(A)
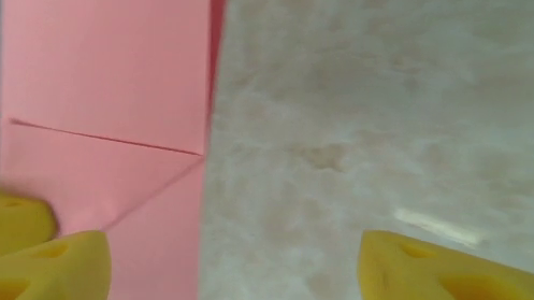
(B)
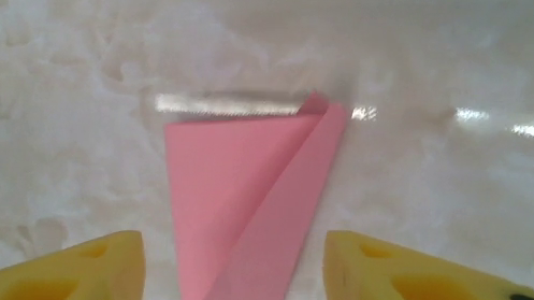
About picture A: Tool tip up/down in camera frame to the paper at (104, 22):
Up.
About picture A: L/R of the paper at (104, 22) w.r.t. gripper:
Left.
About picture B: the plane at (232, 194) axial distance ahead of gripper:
8.4 cm.
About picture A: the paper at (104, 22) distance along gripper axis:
8.3 cm.
